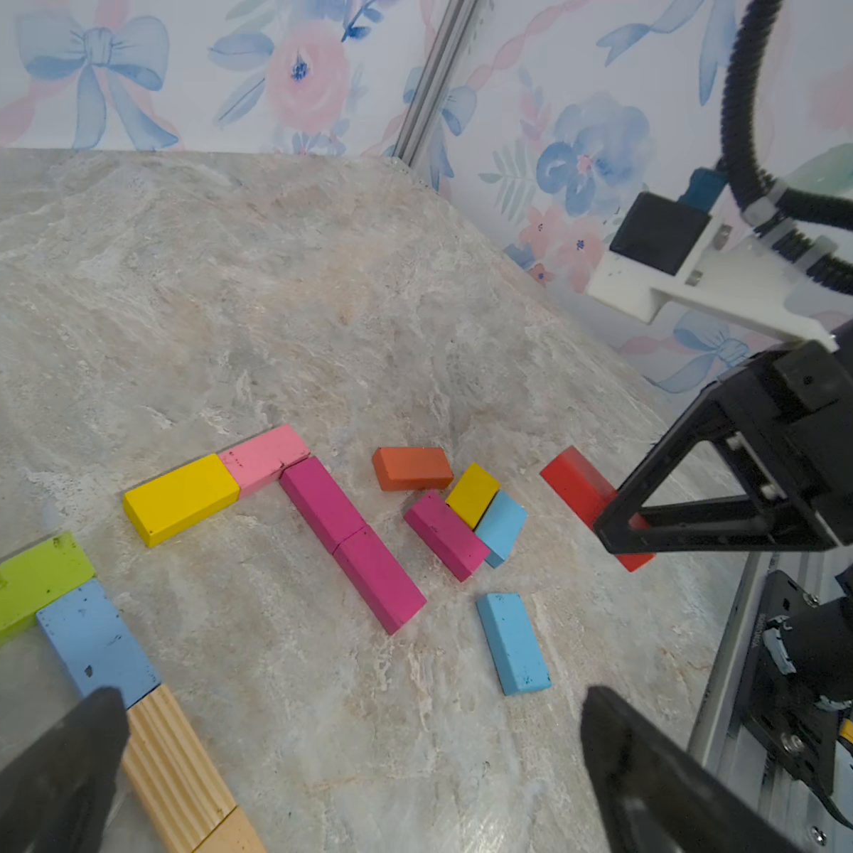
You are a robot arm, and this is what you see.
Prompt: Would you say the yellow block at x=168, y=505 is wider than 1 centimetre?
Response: yes

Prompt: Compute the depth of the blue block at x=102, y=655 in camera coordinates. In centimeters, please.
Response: 21.5 centimetres

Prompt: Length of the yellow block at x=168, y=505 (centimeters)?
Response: 5.9 centimetres

